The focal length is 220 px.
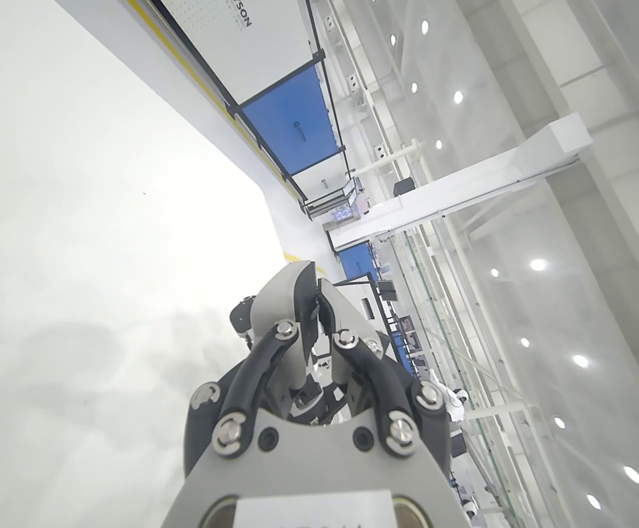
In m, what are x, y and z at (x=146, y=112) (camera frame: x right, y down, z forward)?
(-0.233, -0.216, 0.313)

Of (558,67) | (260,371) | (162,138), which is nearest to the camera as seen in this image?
(260,371)

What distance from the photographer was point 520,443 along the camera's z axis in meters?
3.736

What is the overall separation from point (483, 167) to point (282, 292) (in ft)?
10.908

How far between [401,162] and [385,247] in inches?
62.06

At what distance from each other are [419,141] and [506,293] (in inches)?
114.40

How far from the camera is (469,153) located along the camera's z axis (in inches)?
124.71

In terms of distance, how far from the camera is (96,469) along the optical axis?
0.164 meters

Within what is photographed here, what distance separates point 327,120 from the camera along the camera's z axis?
226.4 centimetres

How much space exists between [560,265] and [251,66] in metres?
3.809

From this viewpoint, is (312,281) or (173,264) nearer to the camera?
(312,281)

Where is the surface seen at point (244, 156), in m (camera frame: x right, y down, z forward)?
(-0.628, -1.024, 2.082)

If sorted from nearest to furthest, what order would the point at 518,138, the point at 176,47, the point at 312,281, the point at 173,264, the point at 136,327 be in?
1. the point at 312,281
2. the point at 136,327
3. the point at 173,264
4. the point at 176,47
5. the point at 518,138

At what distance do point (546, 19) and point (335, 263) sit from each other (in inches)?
137.57

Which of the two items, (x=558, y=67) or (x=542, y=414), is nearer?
(x=558, y=67)

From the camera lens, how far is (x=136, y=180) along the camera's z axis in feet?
0.880

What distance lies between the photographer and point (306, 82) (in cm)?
186.5

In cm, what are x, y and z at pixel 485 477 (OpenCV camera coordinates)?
(306.2, 370.8, 389.0)

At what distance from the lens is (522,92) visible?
2434 millimetres

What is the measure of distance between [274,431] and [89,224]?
258 millimetres

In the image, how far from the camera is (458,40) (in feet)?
9.206

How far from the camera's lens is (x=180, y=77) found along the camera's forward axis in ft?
4.845

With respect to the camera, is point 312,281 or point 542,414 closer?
point 312,281
